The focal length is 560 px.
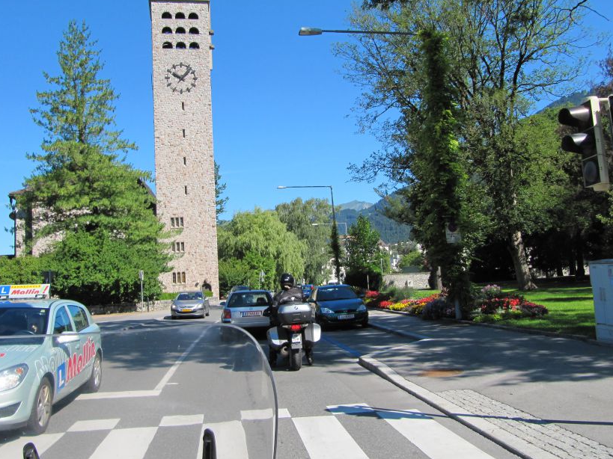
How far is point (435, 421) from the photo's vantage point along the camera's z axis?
6.42 metres

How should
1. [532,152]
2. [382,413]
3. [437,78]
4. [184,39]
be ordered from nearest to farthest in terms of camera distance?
[382,413]
[437,78]
[532,152]
[184,39]

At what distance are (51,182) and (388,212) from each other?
24.5 metres

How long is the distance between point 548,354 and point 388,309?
47.6ft

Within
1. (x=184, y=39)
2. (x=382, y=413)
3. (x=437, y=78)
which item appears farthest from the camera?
(x=184, y=39)

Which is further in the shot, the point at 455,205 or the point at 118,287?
the point at 118,287

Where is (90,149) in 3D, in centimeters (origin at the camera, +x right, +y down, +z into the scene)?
(-1632, -602, 4256)

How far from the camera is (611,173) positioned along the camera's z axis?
639cm

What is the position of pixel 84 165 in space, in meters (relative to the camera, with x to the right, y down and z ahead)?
(-16.71, -4.82, 42.44)

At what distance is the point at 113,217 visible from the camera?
43.4 m

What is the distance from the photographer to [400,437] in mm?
5765

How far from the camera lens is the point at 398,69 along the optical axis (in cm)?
2795

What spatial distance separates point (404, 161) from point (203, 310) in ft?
43.7

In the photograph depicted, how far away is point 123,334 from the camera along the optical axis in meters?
2.40

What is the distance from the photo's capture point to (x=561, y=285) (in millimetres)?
34724

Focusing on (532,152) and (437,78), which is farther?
(532,152)

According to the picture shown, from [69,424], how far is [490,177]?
25.8 metres

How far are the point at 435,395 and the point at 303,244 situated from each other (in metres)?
64.4

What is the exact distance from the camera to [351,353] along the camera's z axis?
41.6 feet

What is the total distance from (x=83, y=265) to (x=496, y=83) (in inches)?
1156

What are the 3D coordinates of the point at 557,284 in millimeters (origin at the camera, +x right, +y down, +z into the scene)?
(16869, 3699, 37716)

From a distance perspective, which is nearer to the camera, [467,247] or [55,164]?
[467,247]

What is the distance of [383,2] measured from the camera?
434 inches
